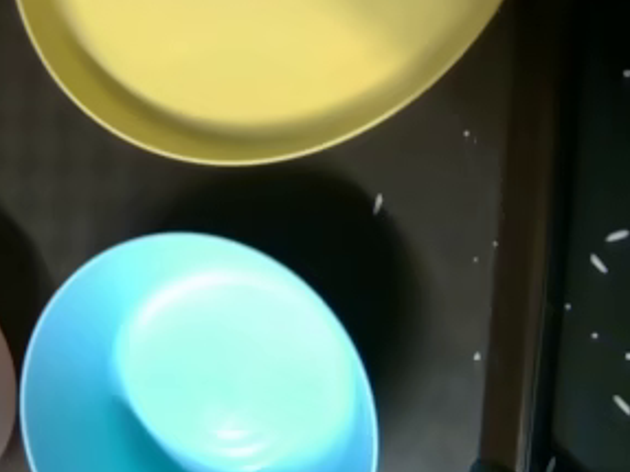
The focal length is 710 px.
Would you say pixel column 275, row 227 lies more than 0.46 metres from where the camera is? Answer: No
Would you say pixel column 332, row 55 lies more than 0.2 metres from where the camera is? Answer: Yes
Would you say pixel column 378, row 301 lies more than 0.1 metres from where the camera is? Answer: Yes
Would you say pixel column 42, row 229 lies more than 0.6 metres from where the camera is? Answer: No
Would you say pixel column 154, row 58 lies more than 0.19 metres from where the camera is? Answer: Yes
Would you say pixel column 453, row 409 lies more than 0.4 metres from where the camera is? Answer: No
